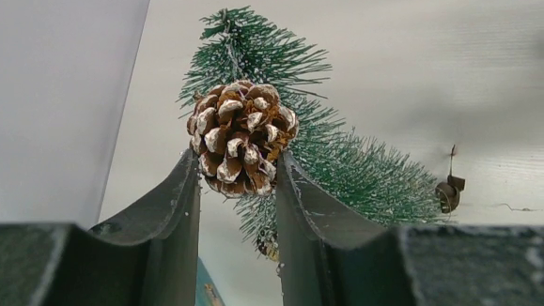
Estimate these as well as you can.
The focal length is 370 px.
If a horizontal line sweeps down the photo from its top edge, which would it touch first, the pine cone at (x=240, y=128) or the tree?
the pine cone
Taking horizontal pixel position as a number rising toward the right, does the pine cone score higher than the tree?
no
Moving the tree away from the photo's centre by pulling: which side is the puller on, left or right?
right
